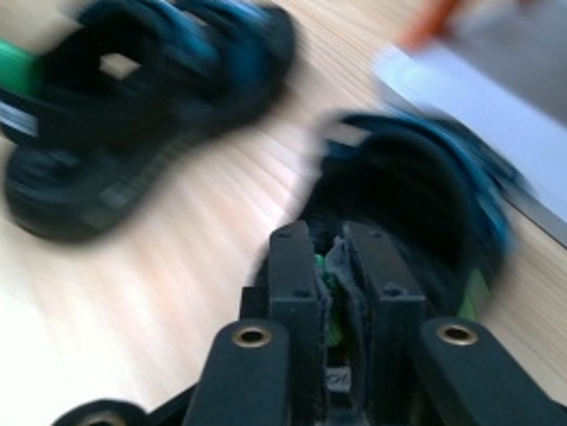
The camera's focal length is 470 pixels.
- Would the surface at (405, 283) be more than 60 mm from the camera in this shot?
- yes
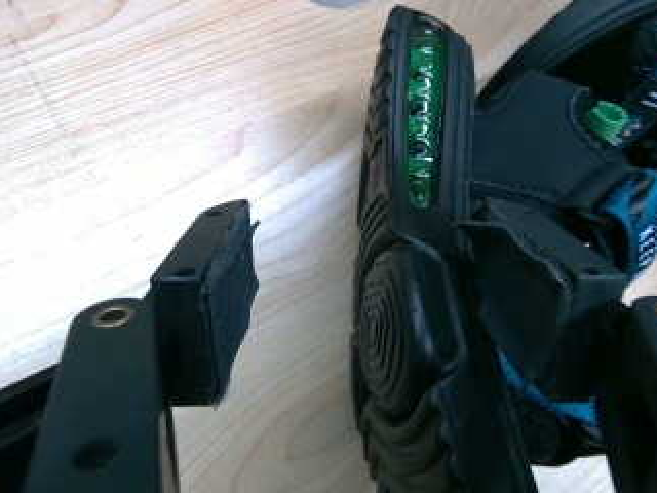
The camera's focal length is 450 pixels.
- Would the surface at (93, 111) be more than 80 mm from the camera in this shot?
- yes
